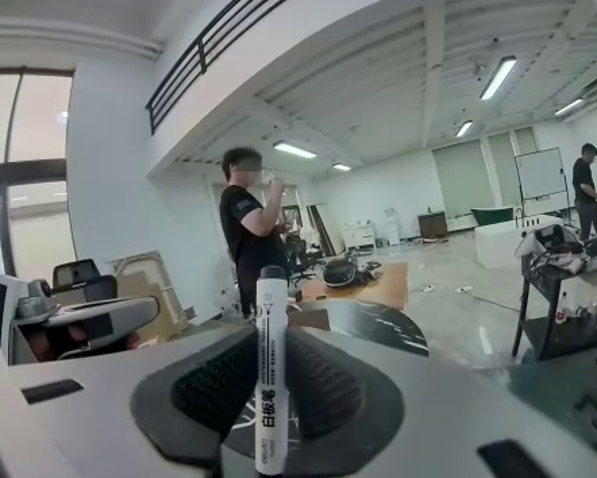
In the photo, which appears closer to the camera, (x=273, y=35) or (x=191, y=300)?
(x=273, y=35)

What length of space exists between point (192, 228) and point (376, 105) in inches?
144.67

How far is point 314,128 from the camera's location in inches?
125.06

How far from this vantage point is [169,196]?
2.955 meters

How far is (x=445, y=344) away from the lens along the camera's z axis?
1.722 meters

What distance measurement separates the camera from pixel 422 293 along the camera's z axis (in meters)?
2.919

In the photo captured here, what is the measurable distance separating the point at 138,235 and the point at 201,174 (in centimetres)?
166.5

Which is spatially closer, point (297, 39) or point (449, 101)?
point (297, 39)

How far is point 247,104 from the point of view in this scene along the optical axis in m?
1.899

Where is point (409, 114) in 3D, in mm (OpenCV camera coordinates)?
(2140, -2272, 3260)

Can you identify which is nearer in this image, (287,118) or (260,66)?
(260,66)

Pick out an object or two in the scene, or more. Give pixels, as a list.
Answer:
- marker [268, 338]

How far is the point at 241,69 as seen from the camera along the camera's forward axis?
137.1 cm

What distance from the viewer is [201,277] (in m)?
3.324

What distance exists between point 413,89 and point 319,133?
1674mm

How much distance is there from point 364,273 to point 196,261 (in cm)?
272.5

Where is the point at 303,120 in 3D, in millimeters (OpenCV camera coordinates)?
(105, -1792, 2845)

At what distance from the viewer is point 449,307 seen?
2.319 meters
